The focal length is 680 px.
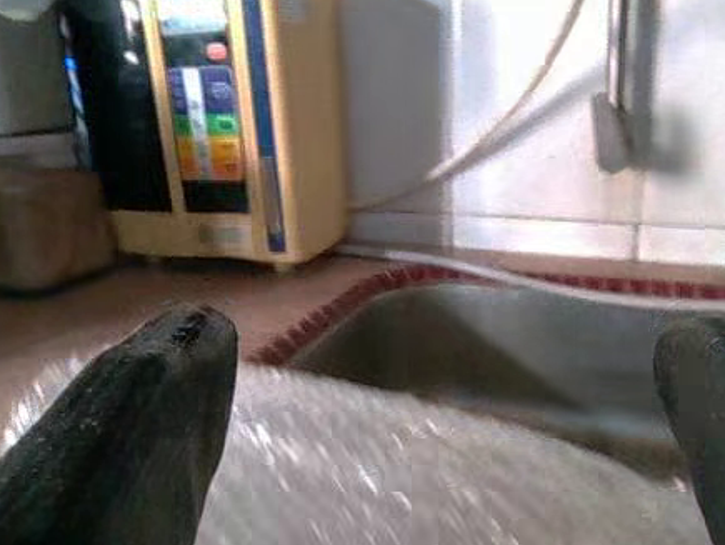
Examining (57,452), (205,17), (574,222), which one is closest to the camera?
(57,452)

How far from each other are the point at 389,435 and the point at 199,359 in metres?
0.23

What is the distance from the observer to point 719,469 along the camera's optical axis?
82 millimetres

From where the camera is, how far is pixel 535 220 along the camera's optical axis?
693mm

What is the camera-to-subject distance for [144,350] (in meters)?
0.08

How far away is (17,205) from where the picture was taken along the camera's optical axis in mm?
599

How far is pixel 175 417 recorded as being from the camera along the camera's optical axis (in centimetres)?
7.5

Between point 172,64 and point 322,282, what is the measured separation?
0.24 meters

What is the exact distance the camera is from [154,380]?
7.3cm

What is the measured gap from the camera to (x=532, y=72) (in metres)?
0.65

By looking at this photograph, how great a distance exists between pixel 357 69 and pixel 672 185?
34.6 cm

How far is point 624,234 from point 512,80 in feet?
0.62

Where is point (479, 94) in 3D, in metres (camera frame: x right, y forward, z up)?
(0.118, 0.680, 0.182)

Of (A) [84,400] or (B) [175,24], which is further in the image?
(B) [175,24]

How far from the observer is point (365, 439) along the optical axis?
0.30 meters

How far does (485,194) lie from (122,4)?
39.5 cm

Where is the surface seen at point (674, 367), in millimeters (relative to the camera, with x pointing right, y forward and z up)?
(47, 98, -14)

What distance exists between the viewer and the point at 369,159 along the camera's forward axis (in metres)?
0.75

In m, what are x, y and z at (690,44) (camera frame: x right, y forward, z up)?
(0.295, 0.593, 0.205)

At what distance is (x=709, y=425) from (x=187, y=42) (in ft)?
1.97

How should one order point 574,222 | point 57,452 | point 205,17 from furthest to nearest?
point 574,222 → point 205,17 → point 57,452

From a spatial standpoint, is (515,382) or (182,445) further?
(515,382)

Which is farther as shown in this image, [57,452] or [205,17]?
[205,17]
